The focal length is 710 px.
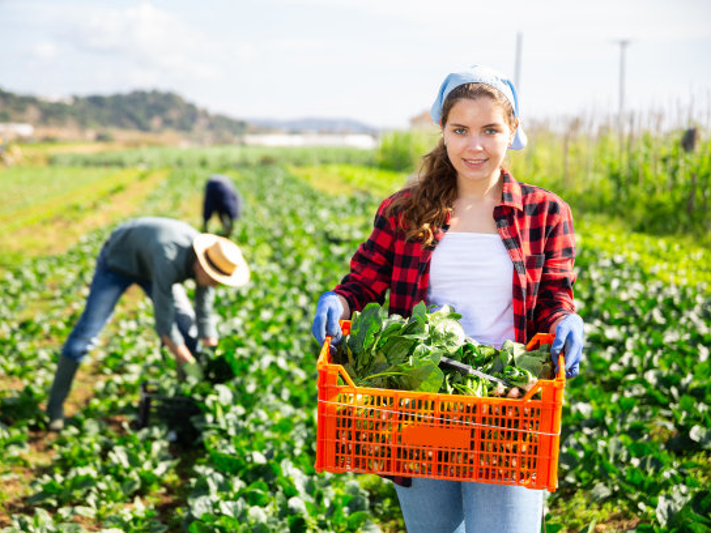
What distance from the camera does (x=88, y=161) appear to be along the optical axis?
163 feet

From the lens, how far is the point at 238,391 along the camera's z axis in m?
4.53

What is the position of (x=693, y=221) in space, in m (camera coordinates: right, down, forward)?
(5.34, -0.71, 11.32)

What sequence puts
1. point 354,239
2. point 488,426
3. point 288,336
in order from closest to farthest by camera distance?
1. point 488,426
2. point 288,336
3. point 354,239

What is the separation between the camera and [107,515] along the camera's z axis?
363 centimetres

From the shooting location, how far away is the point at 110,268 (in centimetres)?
460

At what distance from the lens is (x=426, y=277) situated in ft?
7.07

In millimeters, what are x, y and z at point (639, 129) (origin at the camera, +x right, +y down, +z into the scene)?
(5390, -2591, 13556)

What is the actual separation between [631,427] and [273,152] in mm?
49744

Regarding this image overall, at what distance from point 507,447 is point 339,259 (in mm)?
7094

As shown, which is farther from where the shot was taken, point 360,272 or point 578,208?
point 578,208

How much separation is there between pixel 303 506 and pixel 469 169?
6.28 ft

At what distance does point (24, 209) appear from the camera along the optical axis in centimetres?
2010

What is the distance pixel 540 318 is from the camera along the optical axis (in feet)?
7.19

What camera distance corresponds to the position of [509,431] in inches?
73.4

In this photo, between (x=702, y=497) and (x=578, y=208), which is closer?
(x=702, y=497)

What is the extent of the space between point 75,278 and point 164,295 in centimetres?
547

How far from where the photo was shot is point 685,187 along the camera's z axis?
11.6m

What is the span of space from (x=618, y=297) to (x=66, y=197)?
21.6m

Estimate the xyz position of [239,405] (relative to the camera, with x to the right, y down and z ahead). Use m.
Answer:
(-0.72, 0.87, 4.38)

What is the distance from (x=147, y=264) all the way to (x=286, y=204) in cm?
1176

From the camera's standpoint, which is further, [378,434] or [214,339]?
[214,339]

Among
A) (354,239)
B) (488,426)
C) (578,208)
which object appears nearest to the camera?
(488,426)
